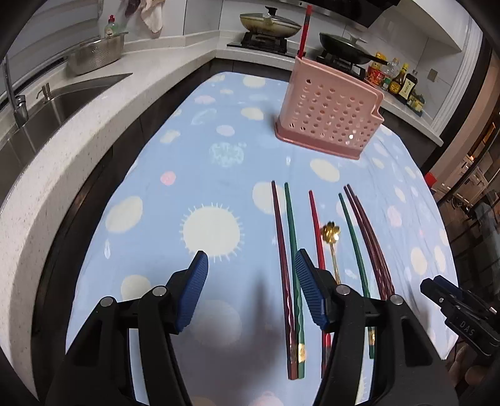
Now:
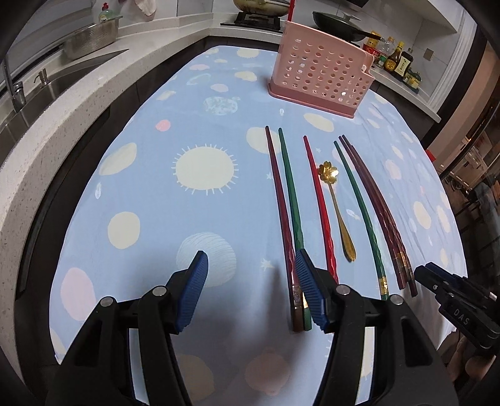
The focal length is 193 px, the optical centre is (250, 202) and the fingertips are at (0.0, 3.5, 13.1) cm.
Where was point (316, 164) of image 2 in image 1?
[319, 223]
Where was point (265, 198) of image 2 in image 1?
[269, 266]
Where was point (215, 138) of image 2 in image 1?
[221, 196]
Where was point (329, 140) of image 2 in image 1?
[334, 192]
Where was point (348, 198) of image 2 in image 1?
[347, 257]
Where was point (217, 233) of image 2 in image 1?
[224, 299]
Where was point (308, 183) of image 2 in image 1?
[311, 243]
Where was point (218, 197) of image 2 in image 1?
[225, 265]
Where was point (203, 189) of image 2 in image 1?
[210, 255]
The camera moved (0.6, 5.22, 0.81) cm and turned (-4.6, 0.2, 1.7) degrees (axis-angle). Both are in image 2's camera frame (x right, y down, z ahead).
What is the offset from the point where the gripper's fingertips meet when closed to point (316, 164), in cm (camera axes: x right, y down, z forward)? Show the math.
In image 1: (319, 223)
Lens distortion: too large to triangulate
Depth by eye ≈ 22.5 cm
Right of the camera ≈ 8.1 cm
Down from the camera ≈ -4.8 cm
From the fingertips = (right, down, depth) - fingertips = (8.1, -4.8, 22.5) - (0.0, 3.5, 13.1) = (8.1, -8.3, 9.4) cm
Would the fingertips close on that exact spot? no
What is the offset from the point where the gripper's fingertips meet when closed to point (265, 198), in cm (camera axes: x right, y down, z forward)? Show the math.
In image 1: (269, 266)
Lens distortion: small
With the camera's turn undone = (269, 266) rotated by (4.6, -0.2, -1.7) degrees = (270, 249)
Parallax in y = 249 - 198 = 51 px
Pixels from centre = 249 - 202 = 47 px
Depth = (focal length × move down - pixels from centre × move ahead) / parallax = (193 × 5.22 - 47 × 0.81) / 51 = (1007.46 - 38.07) / 51 = 969.39 / 51 = 19.0 cm
Right of the camera = (x - centre x) × depth / focal length = (265 - 250) × 19.0 / 193 = 1.5 cm
Down from the camera = (y - centre y) × depth / focal length = (198 - 202) × 19.0 / 193 = -0.4 cm
From the fingertips = (right, down, depth) - fingertips = (1.5, -0.4, 19.0) - (0.0, 3.5, 13.1) = (1.5, -3.9, 5.9) cm
Would the fingertips close on that exact spot? no
